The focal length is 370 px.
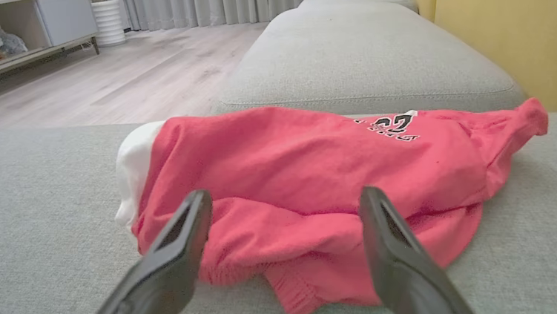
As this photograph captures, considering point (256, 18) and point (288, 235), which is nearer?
point (288, 235)

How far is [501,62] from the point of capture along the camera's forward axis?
2.524 feet

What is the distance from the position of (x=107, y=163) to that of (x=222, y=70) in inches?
74.23

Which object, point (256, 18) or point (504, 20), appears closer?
point (504, 20)

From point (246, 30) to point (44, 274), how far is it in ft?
10.93

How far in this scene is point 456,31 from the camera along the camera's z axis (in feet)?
3.70

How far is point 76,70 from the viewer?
2.55m

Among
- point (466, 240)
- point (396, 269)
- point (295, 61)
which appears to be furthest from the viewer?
point (295, 61)

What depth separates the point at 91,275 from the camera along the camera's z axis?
0.761 ft

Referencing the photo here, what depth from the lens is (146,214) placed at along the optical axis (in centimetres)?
18.2

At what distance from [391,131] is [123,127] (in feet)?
1.16

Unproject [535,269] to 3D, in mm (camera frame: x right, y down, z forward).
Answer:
(148, 64, 204)

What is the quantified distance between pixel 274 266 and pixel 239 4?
382.2 cm

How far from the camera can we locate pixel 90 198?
1.018ft

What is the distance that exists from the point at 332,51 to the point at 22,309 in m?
0.68

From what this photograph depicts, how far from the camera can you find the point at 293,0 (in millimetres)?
3555

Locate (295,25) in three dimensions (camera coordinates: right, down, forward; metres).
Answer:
(0.049, -0.379, 1.072)

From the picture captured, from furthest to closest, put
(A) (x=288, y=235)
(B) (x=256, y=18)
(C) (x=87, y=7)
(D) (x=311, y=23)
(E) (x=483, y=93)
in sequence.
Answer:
(B) (x=256, y=18) → (C) (x=87, y=7) → (D) (x=311, y=23) → (E) (x=483, y=93) → (A) (x=288, y=235)

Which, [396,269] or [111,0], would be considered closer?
[396,269]

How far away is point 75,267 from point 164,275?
7.99 inches

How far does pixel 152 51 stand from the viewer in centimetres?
284.5

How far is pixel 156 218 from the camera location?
17.7 cm

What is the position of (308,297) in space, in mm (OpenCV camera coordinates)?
(15, 71, 181)
